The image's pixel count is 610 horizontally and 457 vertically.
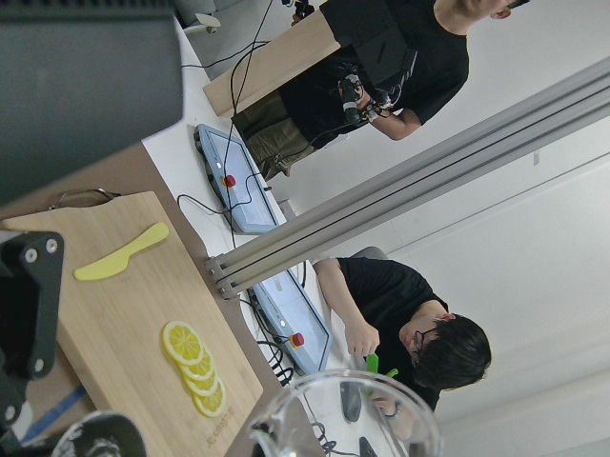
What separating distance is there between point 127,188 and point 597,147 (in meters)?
2.38

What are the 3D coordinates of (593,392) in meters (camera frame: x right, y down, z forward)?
(1.396, 0.807, 2.131)

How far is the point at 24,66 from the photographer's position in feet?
0.26

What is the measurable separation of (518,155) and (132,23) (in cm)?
54.3

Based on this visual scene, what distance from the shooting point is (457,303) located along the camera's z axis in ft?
8.48

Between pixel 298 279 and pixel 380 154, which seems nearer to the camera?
pixel 298 279

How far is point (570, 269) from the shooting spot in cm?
239.7

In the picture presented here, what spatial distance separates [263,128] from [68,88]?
1595 mm

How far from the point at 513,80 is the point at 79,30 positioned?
2.51 m

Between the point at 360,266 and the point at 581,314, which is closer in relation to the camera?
the point at 360,266

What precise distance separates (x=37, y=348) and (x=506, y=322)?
2.74 meters

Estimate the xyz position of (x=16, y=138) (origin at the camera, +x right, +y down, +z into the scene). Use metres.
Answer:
(-0.051, -0.016, 0.078)

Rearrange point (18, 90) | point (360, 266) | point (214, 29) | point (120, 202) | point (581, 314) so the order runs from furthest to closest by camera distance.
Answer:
1. point (581, 314)
2. point (214, 29)
3. point (360, 266)
4. point (120, 202)
5. point (18, 90)

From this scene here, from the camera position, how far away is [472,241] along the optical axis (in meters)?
2.47

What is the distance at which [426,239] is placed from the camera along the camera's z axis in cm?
252.9

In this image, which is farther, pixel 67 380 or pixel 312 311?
pixel 312 311

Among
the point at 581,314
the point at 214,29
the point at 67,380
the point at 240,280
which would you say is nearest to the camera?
the point at 67,380

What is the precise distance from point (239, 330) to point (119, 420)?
1.726ft

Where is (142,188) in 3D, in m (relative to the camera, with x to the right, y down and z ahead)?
(-0.234, -0.054, 0.629)

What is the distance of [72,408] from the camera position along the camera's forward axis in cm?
39.5

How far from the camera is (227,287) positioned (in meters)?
0.67

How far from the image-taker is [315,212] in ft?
2.02

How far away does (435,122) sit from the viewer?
7.789ft
